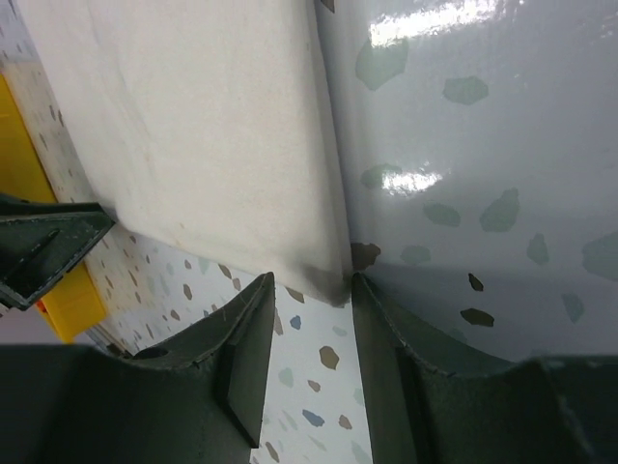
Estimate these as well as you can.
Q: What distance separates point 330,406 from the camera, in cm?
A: 20.4 cm from the camera.
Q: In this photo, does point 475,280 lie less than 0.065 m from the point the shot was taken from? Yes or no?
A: No.
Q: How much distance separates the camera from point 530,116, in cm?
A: 8.9 cm from the camera.
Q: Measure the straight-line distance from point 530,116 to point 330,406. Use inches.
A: ~6.8 in
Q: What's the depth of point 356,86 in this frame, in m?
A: The depth is 0.118 m.
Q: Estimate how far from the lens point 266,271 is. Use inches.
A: Somewhere near 6.9 in.
